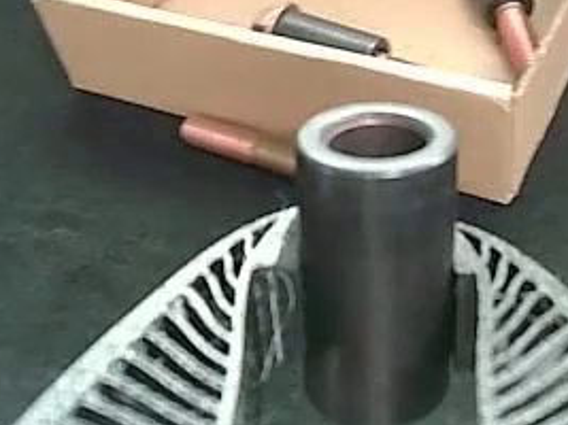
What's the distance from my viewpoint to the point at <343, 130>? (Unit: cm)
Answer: about 11.9 centimetres
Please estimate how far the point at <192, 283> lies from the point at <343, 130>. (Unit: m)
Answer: about 0.026 metres
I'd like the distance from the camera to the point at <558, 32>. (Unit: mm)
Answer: about 272 millimetres
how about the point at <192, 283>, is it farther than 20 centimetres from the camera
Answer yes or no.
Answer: no
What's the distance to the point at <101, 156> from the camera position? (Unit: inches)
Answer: about 12.7 inches
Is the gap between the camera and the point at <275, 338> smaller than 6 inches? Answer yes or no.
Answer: yes
